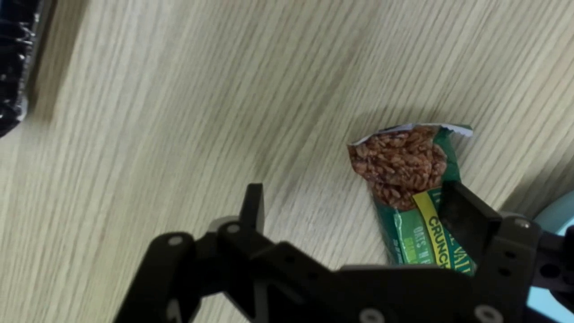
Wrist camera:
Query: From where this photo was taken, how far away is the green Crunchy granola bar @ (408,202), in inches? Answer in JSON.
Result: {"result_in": 6.3}
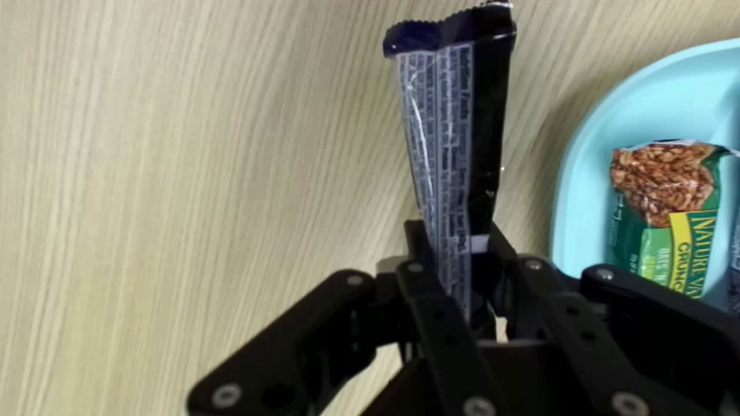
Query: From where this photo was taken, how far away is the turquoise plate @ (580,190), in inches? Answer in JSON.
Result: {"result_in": 8.8}
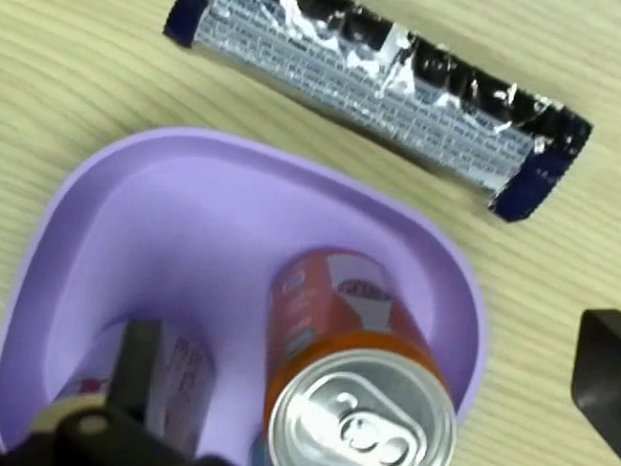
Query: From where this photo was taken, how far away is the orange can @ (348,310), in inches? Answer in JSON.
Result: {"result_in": 9.8}
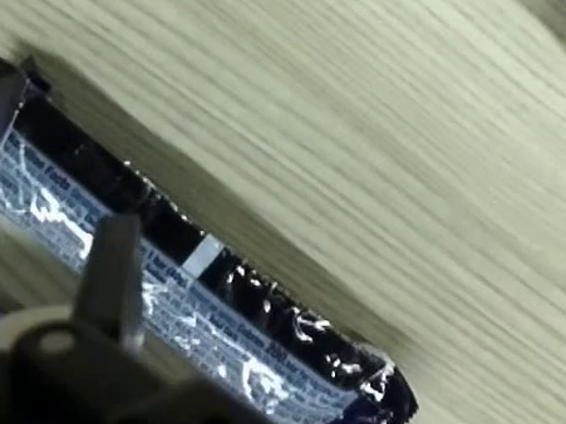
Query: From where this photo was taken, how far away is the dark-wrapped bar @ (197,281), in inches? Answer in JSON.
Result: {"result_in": 10.7}
